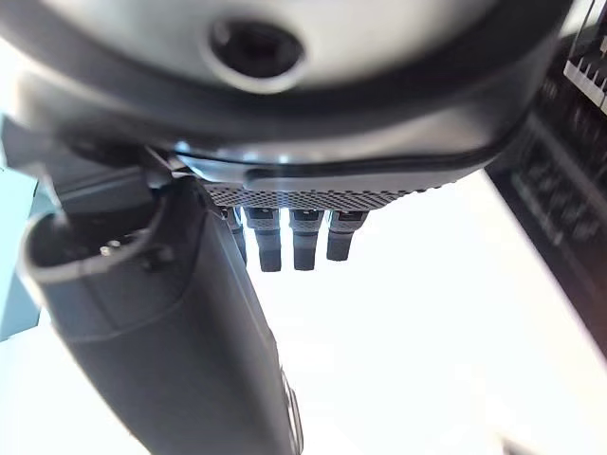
<question>How far are the spot at pixel (55, 149) and the spot at pixel (120, 199) from each other? I need it in centimeters.</question>
<answer>Around 1.2 centimeters</answer>
<question>How distant is the spot at pixel (234, 348) from the spot at pixel (365, 171)? I need it in centimeters.</question>
<answer>Around 4.8 centimeters</answer>
<question>Tell me the distance from the camera to the spot at pixel (290, 439). I need it in centimeters.</question>
<answer>Around 8.7 centimeters</answer>
<question>Need depth of the spot at pixel (365, 171) from the camera. I need it in centimeters.</question>
<answer>Around 6.4 centimeters</answer>
<question>The spot at pixel (120, 199) is how far from the camera? I need it in centimeters.</question>
<answer>Around 5.0 centimeters</answer>
